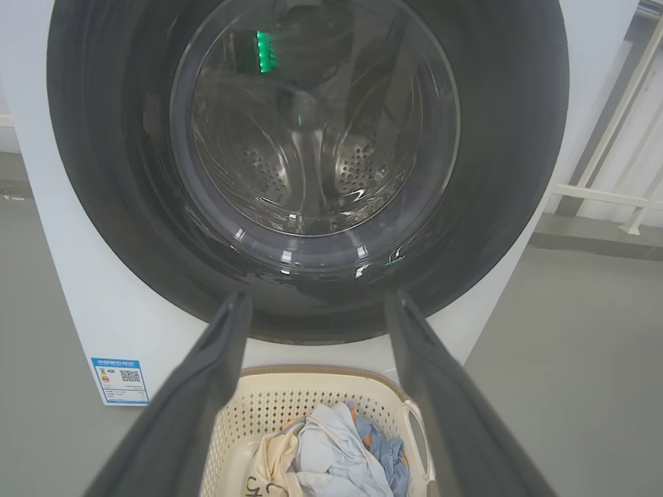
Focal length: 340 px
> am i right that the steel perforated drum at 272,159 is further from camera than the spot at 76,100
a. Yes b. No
a.
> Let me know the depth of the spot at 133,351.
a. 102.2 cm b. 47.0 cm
b.
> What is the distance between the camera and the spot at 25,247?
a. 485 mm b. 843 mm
b.
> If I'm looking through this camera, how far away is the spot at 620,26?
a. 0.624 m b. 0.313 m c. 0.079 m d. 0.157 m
b.
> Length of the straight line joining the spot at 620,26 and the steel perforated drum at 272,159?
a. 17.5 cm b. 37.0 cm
b.
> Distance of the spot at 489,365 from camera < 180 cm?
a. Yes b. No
a.
